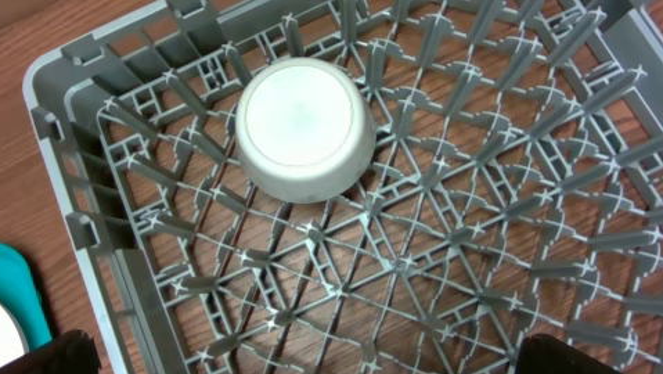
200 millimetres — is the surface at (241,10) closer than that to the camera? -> no
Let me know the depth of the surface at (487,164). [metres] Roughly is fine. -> 0.40 metres
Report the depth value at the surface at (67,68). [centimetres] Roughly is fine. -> 37 centimetres
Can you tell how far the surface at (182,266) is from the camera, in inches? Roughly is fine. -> 16 inches
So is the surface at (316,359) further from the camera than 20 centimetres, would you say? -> yes
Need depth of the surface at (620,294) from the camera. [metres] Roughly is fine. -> 0.38 metres
